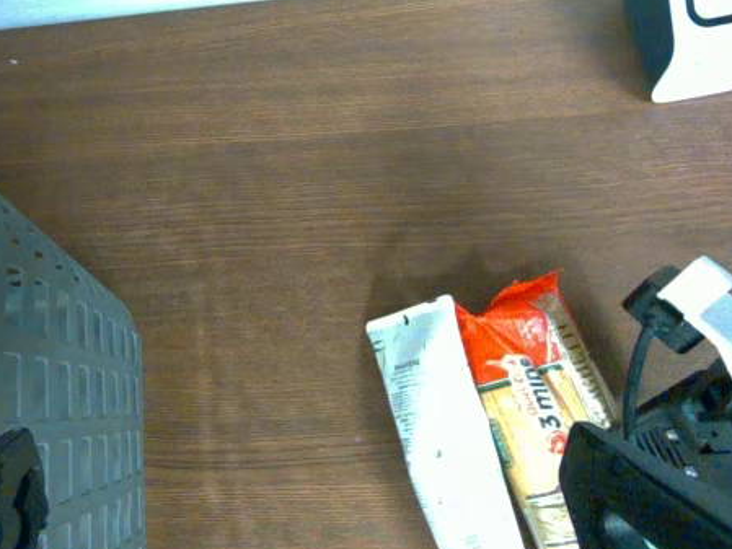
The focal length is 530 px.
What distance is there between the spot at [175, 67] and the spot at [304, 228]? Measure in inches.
They're about 8.1 inches apart.
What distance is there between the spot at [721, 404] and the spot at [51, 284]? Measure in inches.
They're about 13.6 inches apart.
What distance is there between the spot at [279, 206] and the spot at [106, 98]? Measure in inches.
They're about 7.9 inches apart.
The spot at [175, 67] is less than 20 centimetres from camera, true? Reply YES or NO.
NO
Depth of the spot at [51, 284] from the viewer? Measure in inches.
I'd say 9.5 inches.
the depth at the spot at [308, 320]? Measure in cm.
The camera is 41.9 centimetres from the spot at [308, 320].
